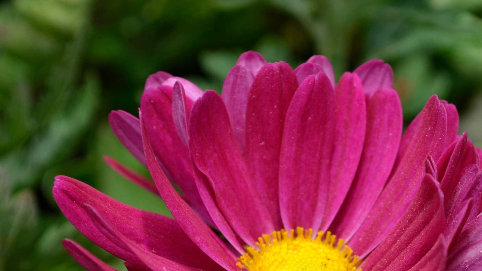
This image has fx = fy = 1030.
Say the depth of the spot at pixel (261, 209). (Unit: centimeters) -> 15.3 cm.
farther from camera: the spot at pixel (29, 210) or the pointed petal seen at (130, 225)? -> The spot at pixel (29, 210).
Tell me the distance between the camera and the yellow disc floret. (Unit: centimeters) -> 14.9 cm.
